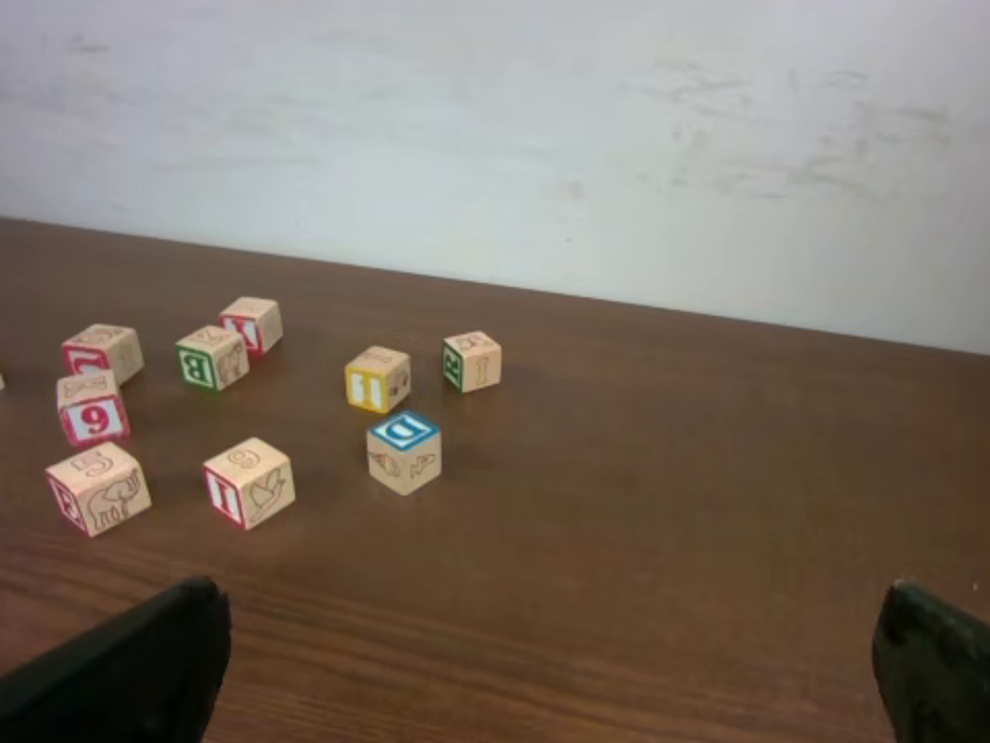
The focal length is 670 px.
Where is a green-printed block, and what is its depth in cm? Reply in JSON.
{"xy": [194, 360], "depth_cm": 43.7}
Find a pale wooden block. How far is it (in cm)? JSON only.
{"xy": [97, 483], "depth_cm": 31.7}
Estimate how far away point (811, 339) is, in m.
0.60
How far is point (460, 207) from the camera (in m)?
0.62
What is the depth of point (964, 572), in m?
0.36
